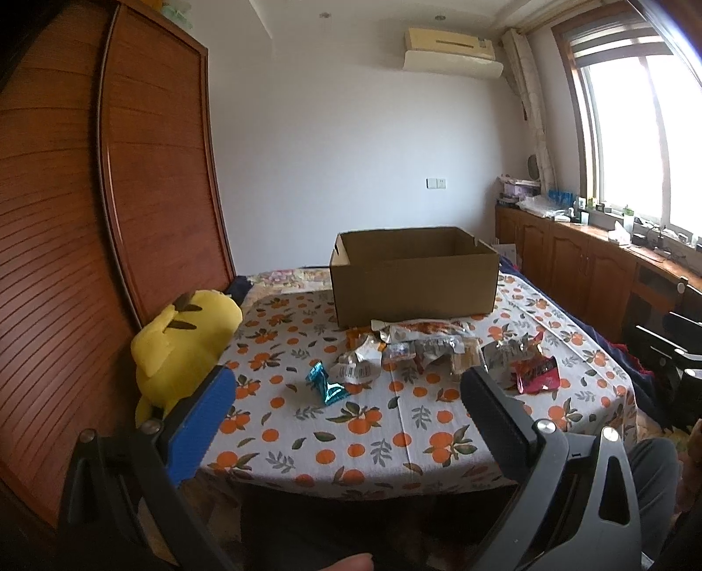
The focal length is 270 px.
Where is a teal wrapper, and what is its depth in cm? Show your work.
Location: (327, 384)
Opposite edges: (310, 370), (339, 401)
Apparent size = sqrt((339 - 310)**2 + (401 - 370)**2) = 42 px
Physical size ~ 5.7 cm
Distance = focal length * physical size / apparent size = 270 * 5.7 / 42 = 36.6 cm
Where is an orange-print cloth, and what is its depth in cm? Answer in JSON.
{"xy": [351, 422], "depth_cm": 29.6}
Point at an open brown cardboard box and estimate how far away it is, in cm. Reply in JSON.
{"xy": [413, 281], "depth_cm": 44.7}
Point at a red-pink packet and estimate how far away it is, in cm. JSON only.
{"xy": [538, 374], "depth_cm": 29.9}
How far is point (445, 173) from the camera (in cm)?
203.6
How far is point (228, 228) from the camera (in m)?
2.196
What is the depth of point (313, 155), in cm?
197.2
